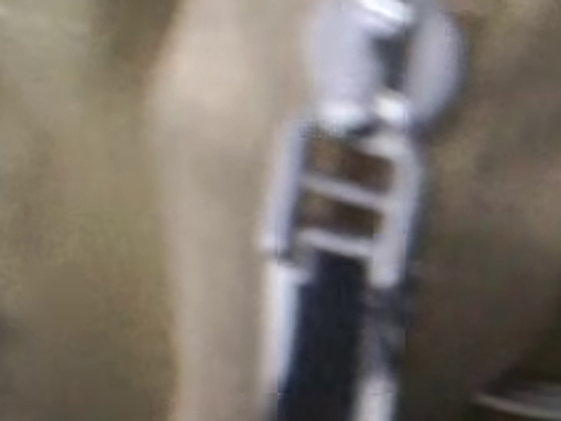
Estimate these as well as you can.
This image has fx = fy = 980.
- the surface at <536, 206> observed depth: 6.8 centimeters
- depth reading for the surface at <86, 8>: 9.0 centimeters
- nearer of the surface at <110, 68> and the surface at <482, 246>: the surface at <482, 246>
